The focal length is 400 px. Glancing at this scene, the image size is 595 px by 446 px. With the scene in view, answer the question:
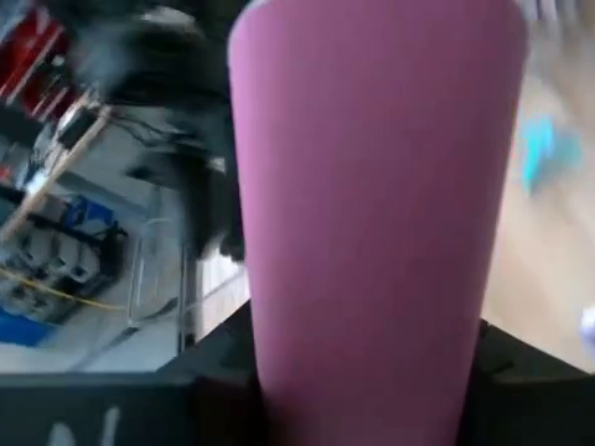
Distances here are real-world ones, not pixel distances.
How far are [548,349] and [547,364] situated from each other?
284mm

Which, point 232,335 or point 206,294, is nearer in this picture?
point 232,335

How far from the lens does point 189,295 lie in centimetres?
61.4

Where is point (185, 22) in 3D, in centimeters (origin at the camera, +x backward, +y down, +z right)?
(-23.7, -11.7, -6.6)

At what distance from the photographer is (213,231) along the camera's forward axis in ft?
0.880

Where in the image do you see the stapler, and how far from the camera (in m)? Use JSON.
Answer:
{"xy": [372, 353], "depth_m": 0.055}

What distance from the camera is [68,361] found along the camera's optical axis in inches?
119.14

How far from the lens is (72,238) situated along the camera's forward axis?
9.632ft

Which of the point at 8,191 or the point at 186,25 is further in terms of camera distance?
the point at 8,191

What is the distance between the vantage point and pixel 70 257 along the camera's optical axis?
112.02 inches

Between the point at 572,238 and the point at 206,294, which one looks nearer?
the point at 572,238

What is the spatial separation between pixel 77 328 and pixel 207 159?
3475 millimetres

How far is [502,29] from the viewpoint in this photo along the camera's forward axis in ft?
0.140

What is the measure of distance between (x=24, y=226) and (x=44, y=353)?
1352 millimetres

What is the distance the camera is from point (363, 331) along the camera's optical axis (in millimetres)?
54

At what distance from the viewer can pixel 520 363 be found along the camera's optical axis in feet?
0.196

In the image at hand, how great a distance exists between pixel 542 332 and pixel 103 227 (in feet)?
11.161

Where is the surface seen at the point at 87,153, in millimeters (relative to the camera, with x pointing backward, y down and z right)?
(-2143, -370, -1111)
